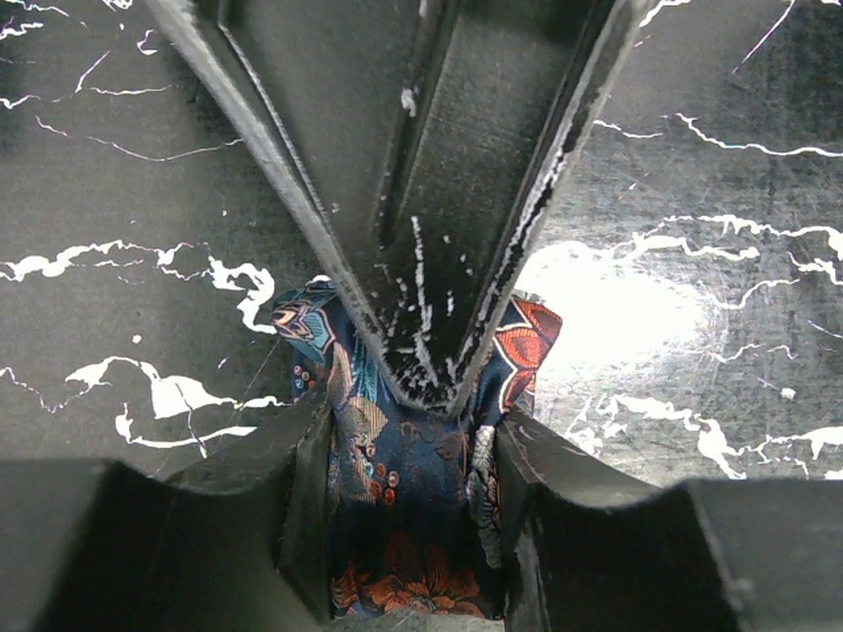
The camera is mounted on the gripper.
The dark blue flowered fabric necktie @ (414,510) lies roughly 1.7 inches from the fingertips.
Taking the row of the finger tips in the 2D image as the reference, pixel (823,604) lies below it.
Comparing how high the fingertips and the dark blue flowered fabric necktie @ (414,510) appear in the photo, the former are higher.
